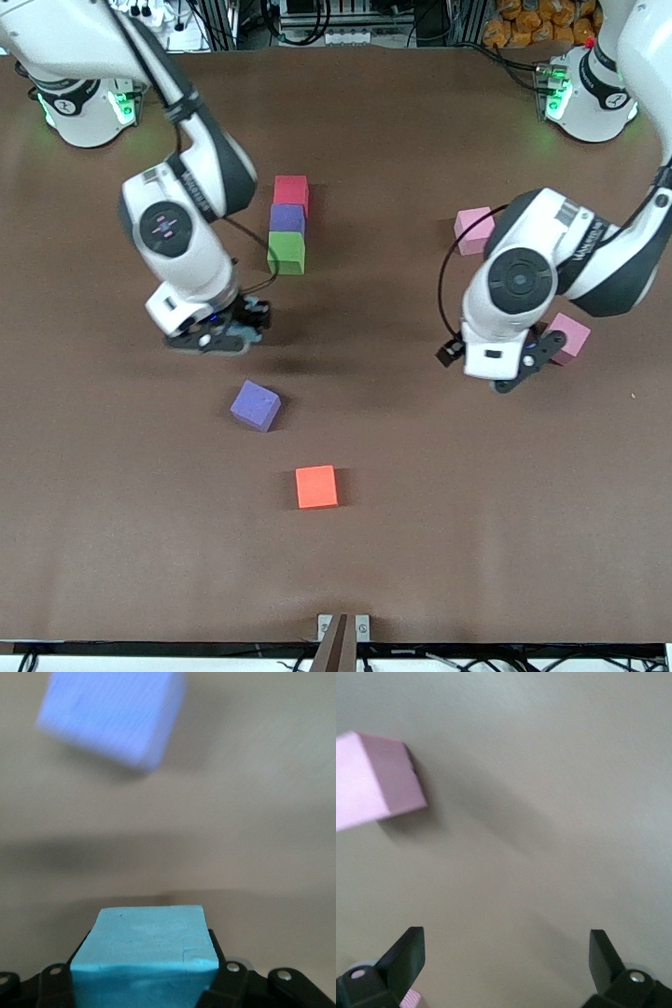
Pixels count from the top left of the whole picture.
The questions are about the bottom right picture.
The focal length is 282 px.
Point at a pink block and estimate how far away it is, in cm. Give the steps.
Pixel: (360, 780)
Opposite edges: (342, 734), (374, 820)
Apparent size = sqrt((374 - 342)^2 + (820 - 734)^2) = 92 px
Real size: about 6.5 cm
Distance = focal length * real size / apparent size = 282 * 6.5 / 92 = 19.9 cm
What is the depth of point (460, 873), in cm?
27.8
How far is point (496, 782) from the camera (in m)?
0.252
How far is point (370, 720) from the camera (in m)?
0.257
